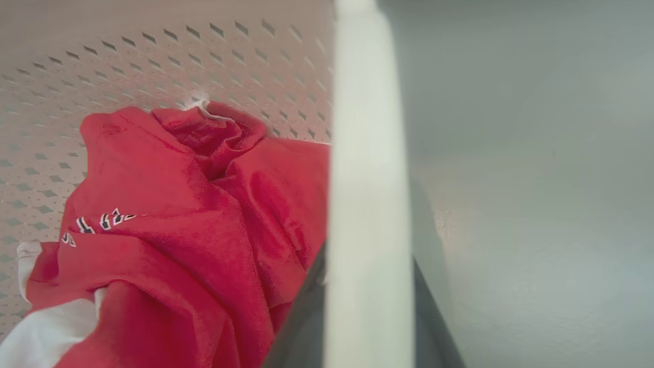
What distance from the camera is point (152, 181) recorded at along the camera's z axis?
0.152 metres

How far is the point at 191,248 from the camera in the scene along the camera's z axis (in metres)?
0.151

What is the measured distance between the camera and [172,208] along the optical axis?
0.492 ft

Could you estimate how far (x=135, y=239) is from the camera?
5.65 inches

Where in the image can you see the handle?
(364, 107)
